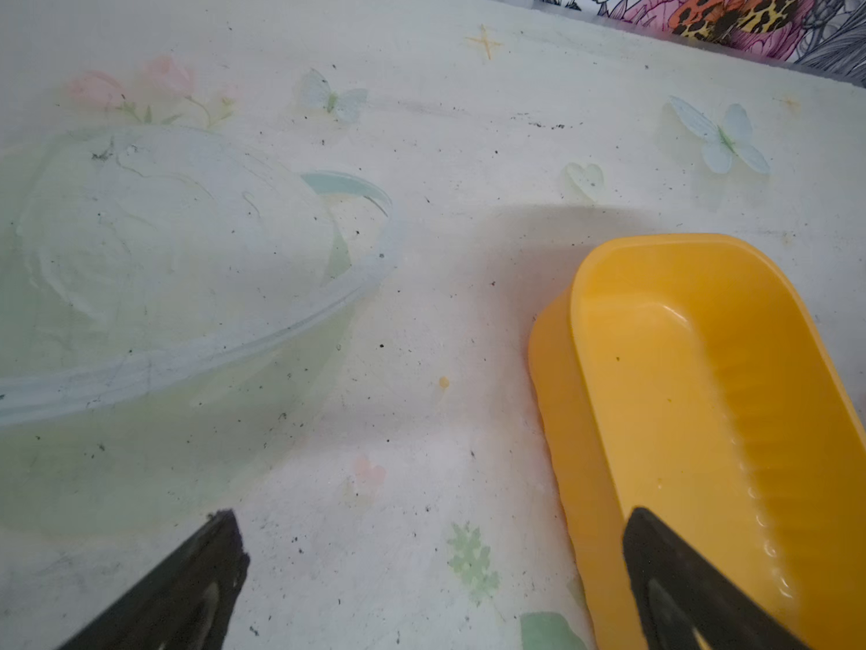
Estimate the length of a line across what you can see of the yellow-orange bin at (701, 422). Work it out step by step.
Real size ~ 17.5 cm
Opposite edges: (565, 512), (865, 435)
Size in the image = sqrt((865 - 565)**2 + (512 - 435)**2) = 310 px
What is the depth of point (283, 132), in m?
0.245
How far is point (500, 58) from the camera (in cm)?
32.6
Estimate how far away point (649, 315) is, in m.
0.284
